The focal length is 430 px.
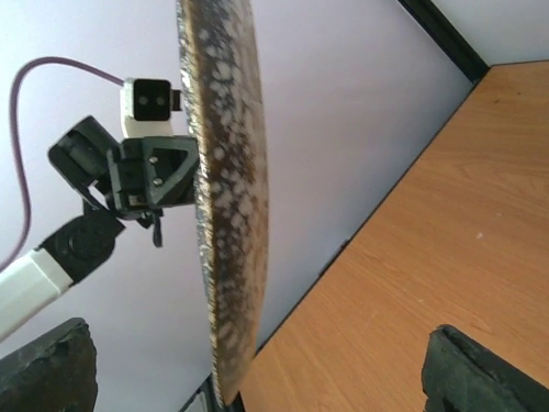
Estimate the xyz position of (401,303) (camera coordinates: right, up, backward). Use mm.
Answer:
(165, -127, -571)

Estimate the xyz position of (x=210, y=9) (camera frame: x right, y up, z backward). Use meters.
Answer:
(-0.017, 0.052, -0.111)

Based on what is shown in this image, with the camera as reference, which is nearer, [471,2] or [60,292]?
[60,292]

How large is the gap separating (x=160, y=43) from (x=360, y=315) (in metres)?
0.51

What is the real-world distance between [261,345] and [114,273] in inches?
11.92

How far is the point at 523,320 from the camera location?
1.419ft

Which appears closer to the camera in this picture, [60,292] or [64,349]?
[64,349]

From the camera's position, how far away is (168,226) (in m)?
0.75

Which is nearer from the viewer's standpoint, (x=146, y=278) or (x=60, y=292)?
(x=60, y=292)

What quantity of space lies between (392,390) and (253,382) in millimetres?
287

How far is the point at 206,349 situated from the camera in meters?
0.82

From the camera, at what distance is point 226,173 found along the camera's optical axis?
116 mm

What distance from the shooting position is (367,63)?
2.493 ft

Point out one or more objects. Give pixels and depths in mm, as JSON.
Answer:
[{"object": "plate", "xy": [223, 170], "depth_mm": 115}]

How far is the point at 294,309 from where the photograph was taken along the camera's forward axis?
2.588 feet

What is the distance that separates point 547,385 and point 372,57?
565 mm

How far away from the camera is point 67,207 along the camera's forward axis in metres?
0.67

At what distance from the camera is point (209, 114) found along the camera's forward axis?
0.11 metres
